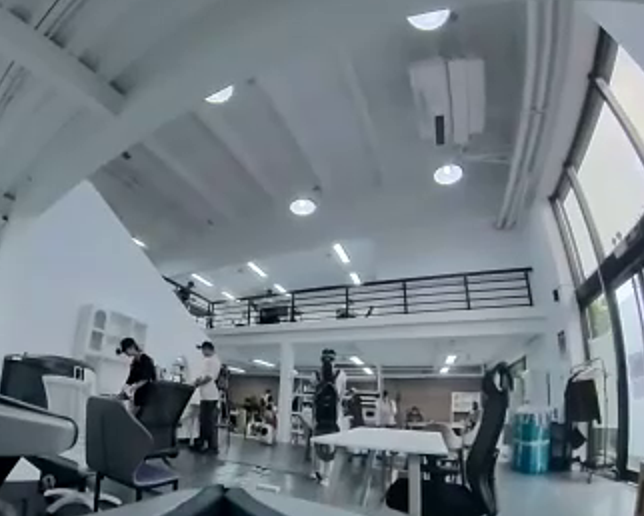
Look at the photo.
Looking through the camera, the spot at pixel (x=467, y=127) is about 481 centimetres away.
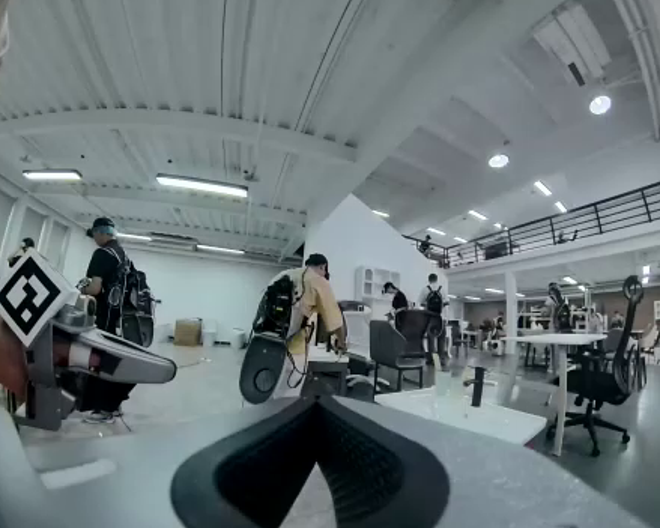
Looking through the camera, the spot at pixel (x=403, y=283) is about 470 centimetres away.
